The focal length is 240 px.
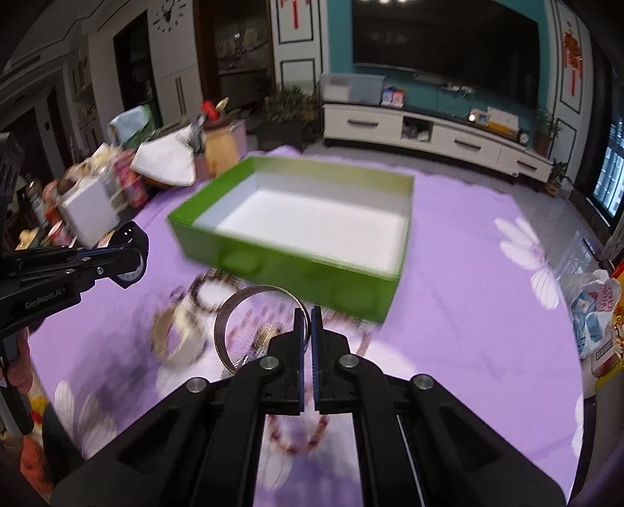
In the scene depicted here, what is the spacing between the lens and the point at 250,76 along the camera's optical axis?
2.796 m

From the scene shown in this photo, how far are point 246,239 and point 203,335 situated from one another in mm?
107

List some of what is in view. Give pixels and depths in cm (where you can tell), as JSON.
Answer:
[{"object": "purple cloth", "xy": [468, 320], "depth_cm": 21.7}, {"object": "cream watch", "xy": [176, 339]}, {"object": "silver bangle", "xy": [231, 305]}, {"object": "green box", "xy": [273, 257], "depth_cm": 21.8}, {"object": "red bead bracelet", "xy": [296, 445]}]

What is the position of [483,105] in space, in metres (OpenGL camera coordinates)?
(1.464, 1.235, -1.312)

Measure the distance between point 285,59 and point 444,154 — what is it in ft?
5.158

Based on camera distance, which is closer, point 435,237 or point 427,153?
point 435,237

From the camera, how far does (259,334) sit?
8.86 inches

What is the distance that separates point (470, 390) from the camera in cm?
16.1

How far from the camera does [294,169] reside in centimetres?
38.0

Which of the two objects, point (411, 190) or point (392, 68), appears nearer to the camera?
point (411, 190)

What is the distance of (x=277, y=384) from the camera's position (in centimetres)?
7.2

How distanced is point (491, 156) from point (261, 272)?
2.002 metres

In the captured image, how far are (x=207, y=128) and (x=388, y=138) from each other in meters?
1.590

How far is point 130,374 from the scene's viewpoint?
7.18 inches

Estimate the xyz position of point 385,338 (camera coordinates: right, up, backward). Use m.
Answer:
(0.076, -0.083, -0.216)

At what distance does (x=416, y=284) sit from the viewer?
0.859 feet

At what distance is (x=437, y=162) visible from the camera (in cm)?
160.6

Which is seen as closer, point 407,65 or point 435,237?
point 435,237
